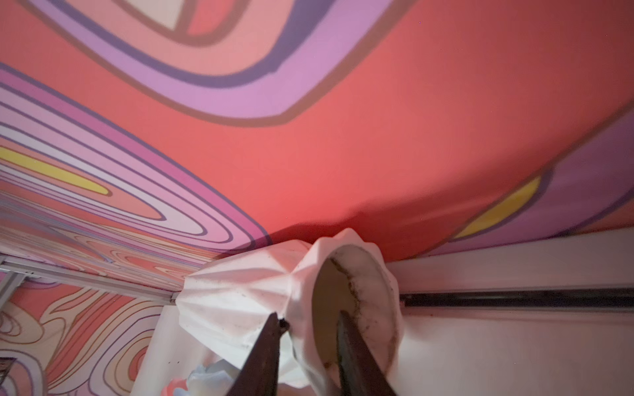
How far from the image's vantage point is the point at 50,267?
0.64 meters

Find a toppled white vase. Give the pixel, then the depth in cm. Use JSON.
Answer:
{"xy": [240, 291], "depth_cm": 13.9}

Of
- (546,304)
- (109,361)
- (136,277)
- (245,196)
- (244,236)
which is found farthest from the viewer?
(109,361)

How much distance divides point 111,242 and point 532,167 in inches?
17.99

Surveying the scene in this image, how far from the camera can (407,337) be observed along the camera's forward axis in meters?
0.13

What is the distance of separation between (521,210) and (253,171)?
0.416 feet

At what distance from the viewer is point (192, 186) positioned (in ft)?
0.47

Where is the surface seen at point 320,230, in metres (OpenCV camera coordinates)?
(0.010, 0.022, 0.158)

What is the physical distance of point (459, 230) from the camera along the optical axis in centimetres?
12.1

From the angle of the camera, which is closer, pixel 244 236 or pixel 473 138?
pixel 473 138

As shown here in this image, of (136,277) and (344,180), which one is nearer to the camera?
(344,180)

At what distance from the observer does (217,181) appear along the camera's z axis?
0.436 feet

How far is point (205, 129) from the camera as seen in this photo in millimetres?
98

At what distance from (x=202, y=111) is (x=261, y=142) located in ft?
0.09

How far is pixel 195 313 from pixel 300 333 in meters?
0.16

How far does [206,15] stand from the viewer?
60mm

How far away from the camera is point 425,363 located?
11.7cm

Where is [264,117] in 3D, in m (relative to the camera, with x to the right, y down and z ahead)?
(-0.016, -0.029, 0.085)
